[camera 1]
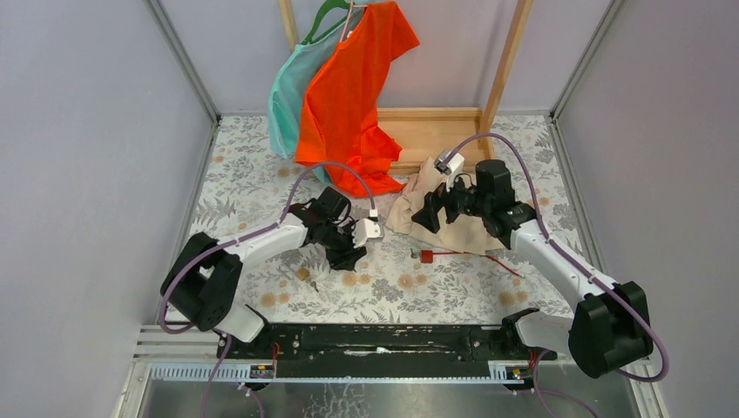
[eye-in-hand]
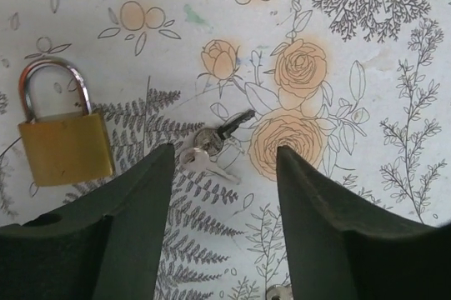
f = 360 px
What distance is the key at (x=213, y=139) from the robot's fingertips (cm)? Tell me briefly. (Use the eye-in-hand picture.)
About 3.2 centimetres.
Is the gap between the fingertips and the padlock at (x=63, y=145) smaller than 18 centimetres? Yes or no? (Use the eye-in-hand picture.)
Yes
